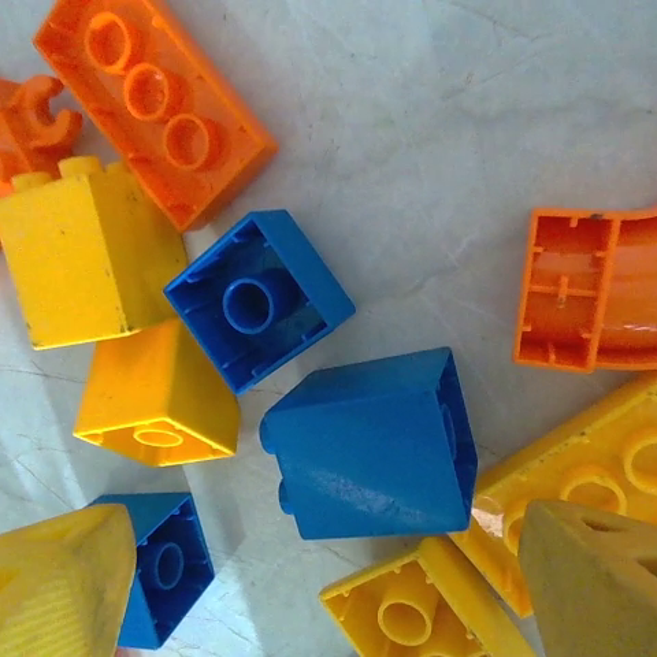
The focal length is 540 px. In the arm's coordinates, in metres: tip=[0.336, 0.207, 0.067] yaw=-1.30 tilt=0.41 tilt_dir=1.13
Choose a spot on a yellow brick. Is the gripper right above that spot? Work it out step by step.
Yellow brick: at (656, 455)
Spot straight below the gripper: (358, 474)
Offset right in the image: about 0.060 m
Offset up in the image: about 0.003 m
Image right, in the arm's axes = (cos(yaw), sin(yaw)) = (cos(-1.30), sin(-1.30)) = (0.267, -0.964)
Image up, in the arm's axes = (-sin(yaw), cos(yaw)) = (0.964, 0.267)
Move = offset right * image right + offset up * image up = 0.060 * (0.267, -0.964) + 0.003 * (0.964, 0.267) = (0.019, -0.057) m
Goal = tip + move = (0.336, 0.207) + (0.019, -0.057) = (0.355, 0.150) m
Length of the move = sqrt(0.019^2 + (-0.057)^2) = 0.060 m
Lined up (within 0.02 m)? 0.060 >= 0.02, so no
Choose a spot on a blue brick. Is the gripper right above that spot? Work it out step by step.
Blue brick: at (175, 571)
Spot straight below the gripper: (358, 474)
Offset right in the image: about -0.063 m
Offset up in the image: about -0.051 m
Image right, in the arm's axes = (cos(yaw), sin(yaw)) = (cos(-1.30), sin(-1.30)) = (0.267, -0.964)
Image up, in the arm's axes = (-sin(yaw), cos(yaw)) = (0.964, 0.267)
Move = offset right * image right + offset up * image up = -0.063 * (0.267, -0.964) + (-0.051) * (0.964, 0.267) = (-0.066, 0.047) m
Goal = tip + move = (0.336, 0.207) + (-0.066, 0.047) = (0.270, 0.254) m
Length of the move = sqrt((-0.066)^2 + 0.047^2) = 0.081 m
Lined up (within 0.02 m)? 0.081 >= 0.02, so no
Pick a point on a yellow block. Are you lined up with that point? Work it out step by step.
Yellow block: at (93, 252)
Spot straight below the gripper: (358, 474)
Offset right in the image: about -0.063 m
Offset up in the image: about 0.047 m
Image right, in the arm's axes = (cos(yaw), sin(yaw)) = (cos(-1.30), sin(-1.30)) = (0.267, -0.964)
Image up, in the arm's axes = (-sin(yaw), cos(yaw)) = (0.964, 0.267)
Move = offset right * image right + offset up * image up = -0.063 * (0.267, -0.964) + 0.047 * (0.964, 0.267) = (0.028, 0.073) m
Goal = tip + move = (0.336, 0.207) + (0.028, 0.073) = (0.364, 0.280) m
Length of the move = sqrt(0.028^2 + 0.073^2) = 0.078 m
Lined up (within 0.02 m)? 0.078 >= 0.02, so no
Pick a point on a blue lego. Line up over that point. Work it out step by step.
Blue lego: at (260, 297)
Spot straight below the gripper: (358, 474)
Offset right in the image: about -0.029 m
Offset up in the image: about 0.035 m
Image right, in the arm's axes = (cos(yaw), sin(yaw)) = (cos(-1.30), sin(-1.30)) = (0.267, -0.964)
Image up, in the arm's axes = (-sin(yaw), cos(yaw)) = (0.964, 0.267)
Move = offset right * image right + offset up * image up = -0.029 * (0.267, -0.964) + 0.035 * (0.964, 0.267) = (0.026, 0.037) m
Goal = tip + move = (0.336, 0.207) + (0.026, 0.037) = (0.362, 0.244) m
Length of the move = sqrt(0.026^2 + 0.037^2) = 0.045 m
Lined up to begin with (within 0.02 m)? 0.045 >= 0.02, so no
